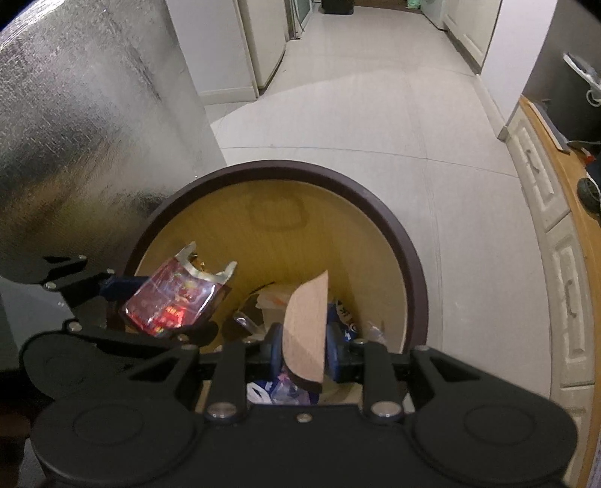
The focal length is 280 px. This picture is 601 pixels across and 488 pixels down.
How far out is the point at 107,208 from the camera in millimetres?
285

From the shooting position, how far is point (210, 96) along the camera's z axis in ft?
3.42

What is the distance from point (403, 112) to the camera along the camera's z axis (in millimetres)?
975

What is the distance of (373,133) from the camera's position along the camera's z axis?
930mm

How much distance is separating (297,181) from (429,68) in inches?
57.70

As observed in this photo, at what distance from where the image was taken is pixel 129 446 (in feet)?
0.12

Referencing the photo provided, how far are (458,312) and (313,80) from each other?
1.13 m

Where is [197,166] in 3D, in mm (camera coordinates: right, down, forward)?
(-198, -171, 459)

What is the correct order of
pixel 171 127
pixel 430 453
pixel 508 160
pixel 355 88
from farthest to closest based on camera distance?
1. pixel 355 88
2. pixel 508 160
3. pixel 171 127
4. pixel 430 453

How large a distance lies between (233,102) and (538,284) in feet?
4.55

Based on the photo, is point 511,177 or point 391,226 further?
point 511,177

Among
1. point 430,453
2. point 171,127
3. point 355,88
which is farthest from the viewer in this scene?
point 355,88

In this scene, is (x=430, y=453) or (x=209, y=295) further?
(x=209, y=295)

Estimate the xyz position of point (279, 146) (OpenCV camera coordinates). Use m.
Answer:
(-0.099, -0.408, 0.933)

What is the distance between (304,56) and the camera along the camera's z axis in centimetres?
121.1

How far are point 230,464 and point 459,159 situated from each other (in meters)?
1.08

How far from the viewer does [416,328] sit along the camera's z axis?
171 millimetres

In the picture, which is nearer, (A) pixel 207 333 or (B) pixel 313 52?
(A) pixel 207 333

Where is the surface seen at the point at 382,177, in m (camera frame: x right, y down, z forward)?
(0.243, -0.269, 0.849)

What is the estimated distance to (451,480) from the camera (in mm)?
33

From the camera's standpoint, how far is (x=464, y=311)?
665 millimetres

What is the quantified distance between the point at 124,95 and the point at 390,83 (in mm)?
1192

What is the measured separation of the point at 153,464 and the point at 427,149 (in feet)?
3.51
